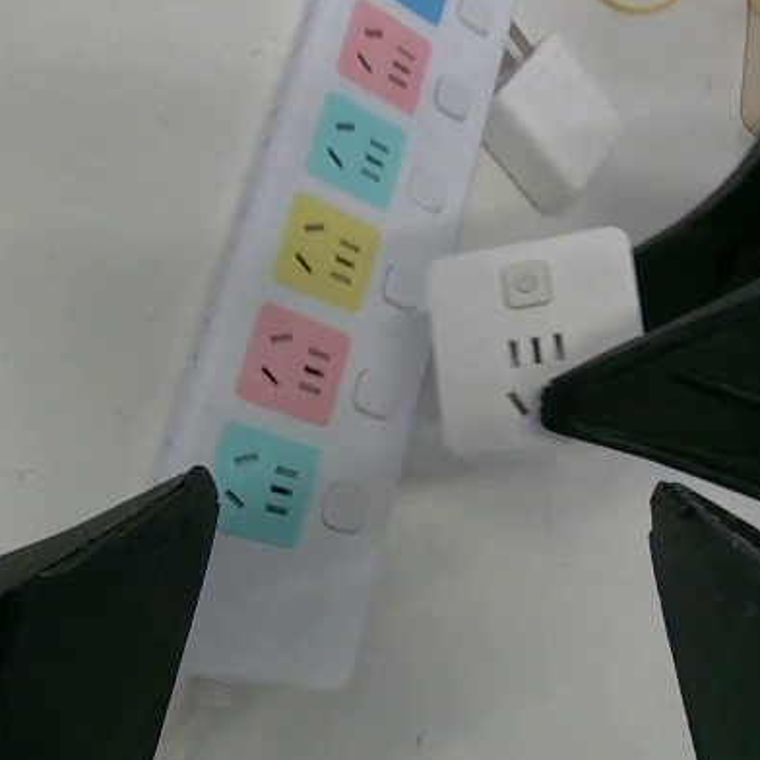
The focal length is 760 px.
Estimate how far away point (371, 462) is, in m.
0.268
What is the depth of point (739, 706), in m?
0.102
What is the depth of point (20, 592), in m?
0.087
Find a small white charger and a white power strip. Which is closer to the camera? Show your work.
Small white charger: pixel (551, 128), depth ≈ 32.8 cm
White power strip: pixel (297, 400), depth ≈ 25.5 cm
Compare the depths: 25.5 < 32.8
Closer to the camera: white power strip
